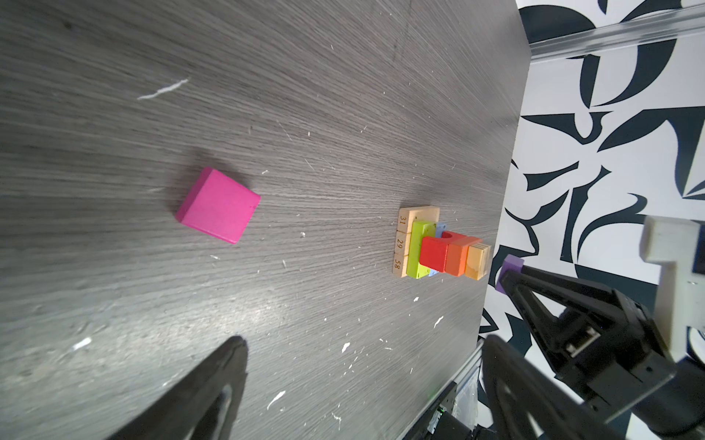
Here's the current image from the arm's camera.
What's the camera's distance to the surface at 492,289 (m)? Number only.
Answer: 0.677
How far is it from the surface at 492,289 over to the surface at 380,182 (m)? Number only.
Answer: 0.594
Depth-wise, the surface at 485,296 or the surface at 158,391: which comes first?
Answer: surface at 158,391
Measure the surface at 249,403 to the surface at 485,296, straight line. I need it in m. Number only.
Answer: 0.612
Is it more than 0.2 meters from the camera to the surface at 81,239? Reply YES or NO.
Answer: NO
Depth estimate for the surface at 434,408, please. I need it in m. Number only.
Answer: 0.449
